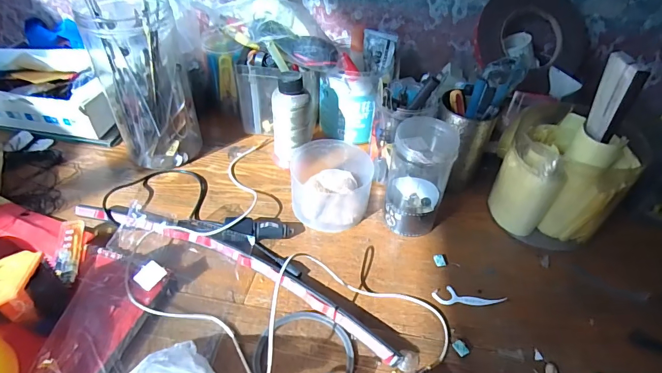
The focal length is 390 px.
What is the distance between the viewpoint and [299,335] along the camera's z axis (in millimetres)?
362

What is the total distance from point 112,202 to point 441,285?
386mm

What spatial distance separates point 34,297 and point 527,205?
0.48m

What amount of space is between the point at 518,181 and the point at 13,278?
47.7cm

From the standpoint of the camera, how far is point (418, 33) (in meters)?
0.57

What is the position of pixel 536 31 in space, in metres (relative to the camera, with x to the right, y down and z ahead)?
(0.285, -0.215, 0.548)

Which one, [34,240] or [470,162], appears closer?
[34,240]

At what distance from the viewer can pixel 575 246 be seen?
0.45 m

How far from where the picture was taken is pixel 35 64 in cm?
57.7

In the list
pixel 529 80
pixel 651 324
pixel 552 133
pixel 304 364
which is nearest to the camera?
pixel 304 364

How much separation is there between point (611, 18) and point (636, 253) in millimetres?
311

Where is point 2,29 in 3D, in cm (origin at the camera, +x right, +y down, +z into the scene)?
(-53.4, -25.6, 64.1)

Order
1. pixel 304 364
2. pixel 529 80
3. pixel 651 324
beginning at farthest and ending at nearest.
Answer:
1. pixel 529 80
2. pixel 651 324
3. pixel 304 364

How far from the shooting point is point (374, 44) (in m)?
0.53

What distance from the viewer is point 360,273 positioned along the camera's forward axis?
419 millimetres

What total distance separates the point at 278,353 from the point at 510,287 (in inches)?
9.68

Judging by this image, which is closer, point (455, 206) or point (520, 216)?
point (520, 216)

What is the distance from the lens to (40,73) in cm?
56.6

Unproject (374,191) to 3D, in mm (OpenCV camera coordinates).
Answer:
(56, 7, 511)

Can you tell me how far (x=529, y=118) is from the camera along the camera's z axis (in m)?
0.49

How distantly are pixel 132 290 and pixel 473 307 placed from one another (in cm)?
32.9

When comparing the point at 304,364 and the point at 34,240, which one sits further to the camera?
the point at 34,240

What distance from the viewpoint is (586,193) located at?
0.41 metres
